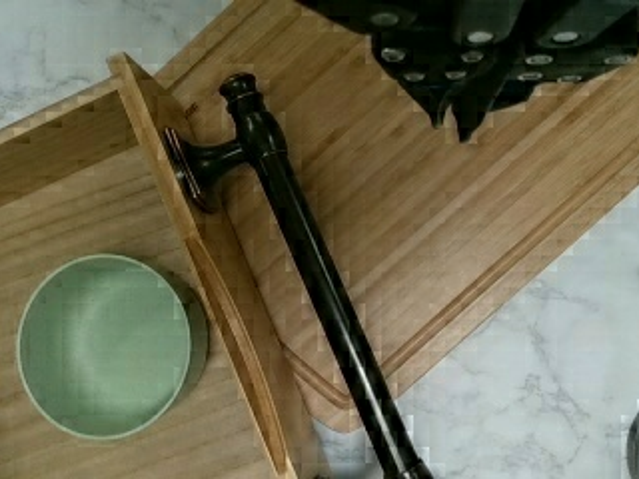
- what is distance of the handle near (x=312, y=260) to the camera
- Approx. 365 mm.
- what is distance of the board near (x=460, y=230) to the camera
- Approx. 432 mm.
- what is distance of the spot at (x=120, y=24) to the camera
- Approx. 485 mm.
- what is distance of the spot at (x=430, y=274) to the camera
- Approx. 431 mm.
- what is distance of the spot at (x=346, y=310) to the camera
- Approx. 363 mm.
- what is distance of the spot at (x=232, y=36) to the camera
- Approx. 468 mm.
